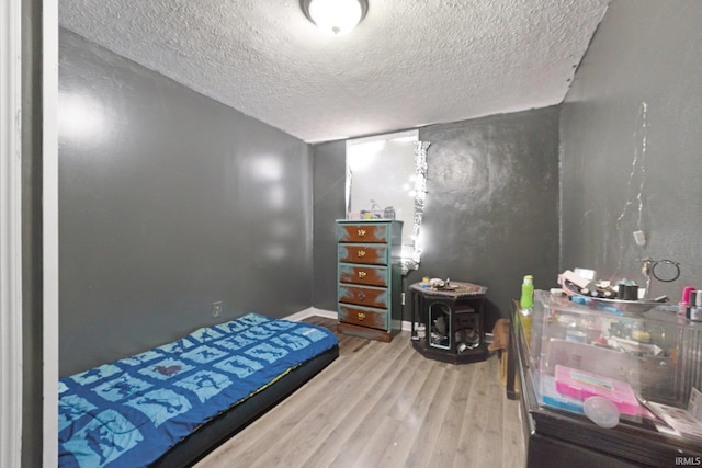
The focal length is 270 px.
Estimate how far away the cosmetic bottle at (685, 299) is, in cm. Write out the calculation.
Edges: (690, 286), (680, 315)
Physical span ≈ 7.8 cm
Span in the image = √((690 - 680)² + (315 - 286)²) = 31 px
Distance = focal length · physical span / span in the image = 270 · 7.8 / 31 = 67.9 cm
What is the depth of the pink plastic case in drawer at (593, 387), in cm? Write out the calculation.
Edges: (554, 380), (642, 406)
Physical span ≈ 20.8 cm
Span in the image = √((642 - 554)² + (406 - 380)²) = 92 px
Distance = focal length · physical span / span in the image = 270 · 20.8 / 92 = 61.0 cm
